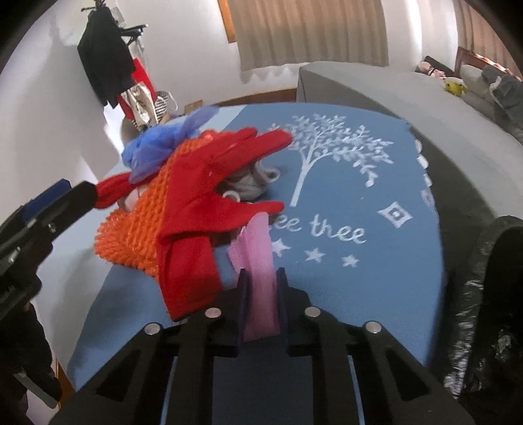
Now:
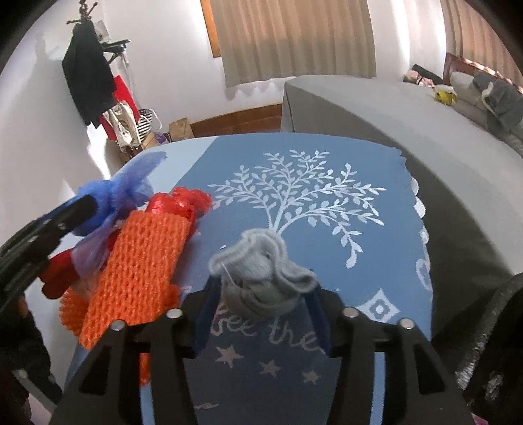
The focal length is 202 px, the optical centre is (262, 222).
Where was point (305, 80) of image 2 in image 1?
[319, 65]
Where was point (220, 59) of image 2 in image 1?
[235, 44]
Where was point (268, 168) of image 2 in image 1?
[297, 125]
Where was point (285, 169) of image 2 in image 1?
[311, 126]
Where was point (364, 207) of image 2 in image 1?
[377, 152]
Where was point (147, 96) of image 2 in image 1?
[162, 80]
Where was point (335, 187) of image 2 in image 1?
[352, 139]
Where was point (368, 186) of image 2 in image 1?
[380, 140]
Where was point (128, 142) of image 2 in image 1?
[146, 121]
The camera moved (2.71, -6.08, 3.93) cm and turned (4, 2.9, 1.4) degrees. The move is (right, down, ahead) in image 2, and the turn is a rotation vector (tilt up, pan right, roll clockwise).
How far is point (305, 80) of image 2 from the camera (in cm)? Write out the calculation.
Same point in image 1: (319, 65)
Lens distortion: too large to triangulate
Depth: about 109.9 cm
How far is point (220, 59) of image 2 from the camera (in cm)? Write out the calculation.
Same point in image 1: (235, 44)
Lens distortion: too large to triangulate
Depth: about 141.4 cm
